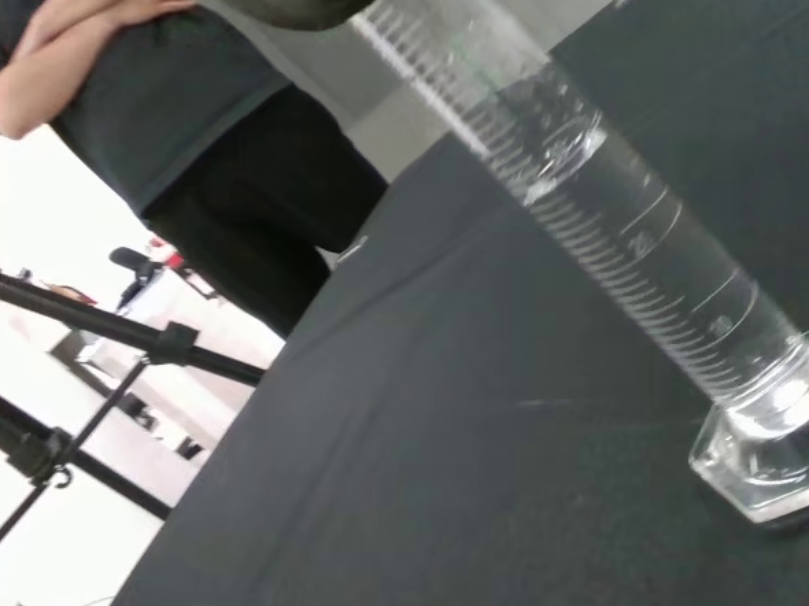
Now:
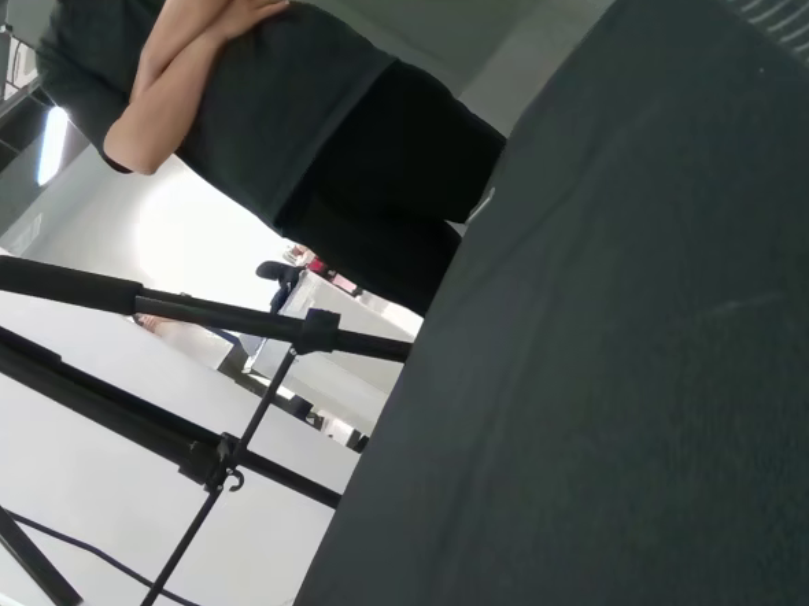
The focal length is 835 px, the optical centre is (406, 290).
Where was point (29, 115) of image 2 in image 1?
out of view
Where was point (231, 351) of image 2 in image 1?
[66, 336]
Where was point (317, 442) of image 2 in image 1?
[151, 449]
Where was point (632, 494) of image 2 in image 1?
[429, 550]
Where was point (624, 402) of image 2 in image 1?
[438, 468]
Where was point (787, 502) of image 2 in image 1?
[538, 574]
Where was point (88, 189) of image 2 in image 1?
out of view
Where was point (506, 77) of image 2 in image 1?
[398, 120]
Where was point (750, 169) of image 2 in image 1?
[570, 288]
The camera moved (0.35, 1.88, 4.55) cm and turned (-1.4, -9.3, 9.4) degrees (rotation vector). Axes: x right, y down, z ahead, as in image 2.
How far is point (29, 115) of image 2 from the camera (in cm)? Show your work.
Same point in image 1: out of view, so can't triangulate
Depth by eye ≈ 709.9 cm
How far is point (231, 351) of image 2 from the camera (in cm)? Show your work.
Same point in image 1: (66, 336)
Lens distortion: small
Without the rotation = (66, 336) rotated by (1.4, 9.3, -9.4) degrees = (225, 355)
Shift in x = 225 − 231 = -6 px, too small to triangulate
Depth by eye ≈ 488.8 cm
